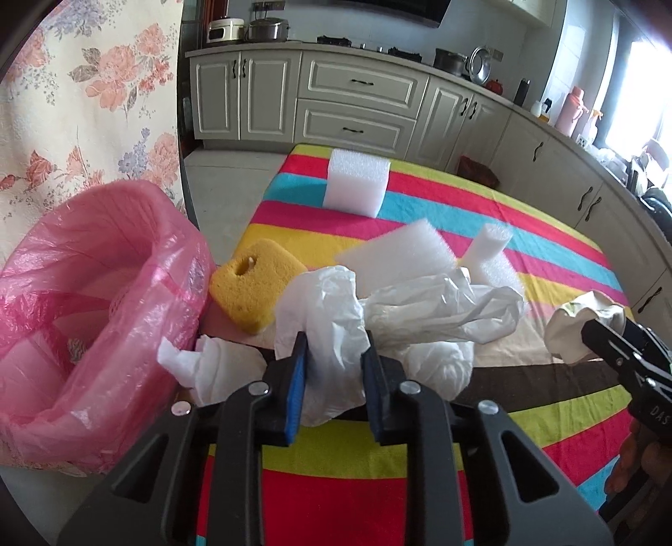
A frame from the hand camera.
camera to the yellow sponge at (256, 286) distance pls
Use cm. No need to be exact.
18 centimetres
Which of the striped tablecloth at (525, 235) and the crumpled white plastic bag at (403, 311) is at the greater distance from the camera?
The striped tablecloth
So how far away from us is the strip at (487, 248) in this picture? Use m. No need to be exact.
0.22 metres
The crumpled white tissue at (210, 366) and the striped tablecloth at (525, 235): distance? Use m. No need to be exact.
0.45 metres
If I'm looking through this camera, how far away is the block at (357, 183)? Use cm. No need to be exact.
26 centimetres
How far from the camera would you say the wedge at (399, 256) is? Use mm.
197 millimetres
